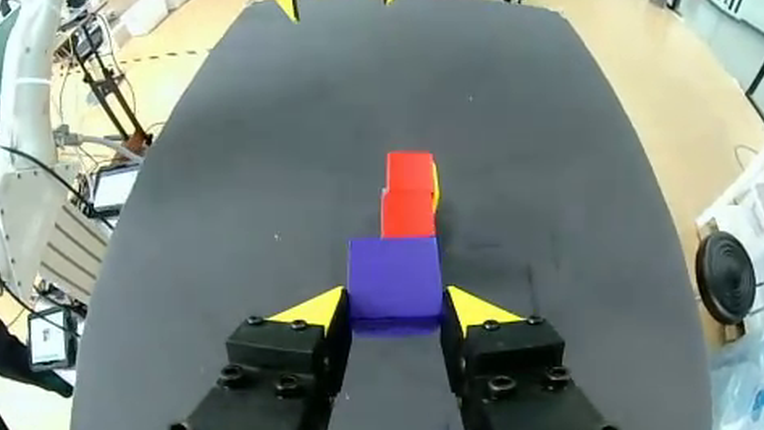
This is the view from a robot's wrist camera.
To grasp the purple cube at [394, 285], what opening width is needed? 1.1 in
